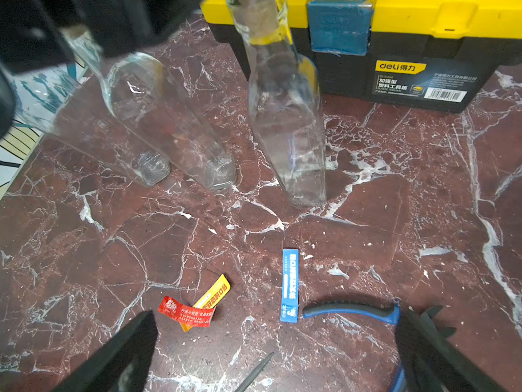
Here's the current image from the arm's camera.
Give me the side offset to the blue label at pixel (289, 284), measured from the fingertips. 0.7 in to the right.
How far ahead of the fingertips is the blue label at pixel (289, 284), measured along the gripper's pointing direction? ~6.4 in.
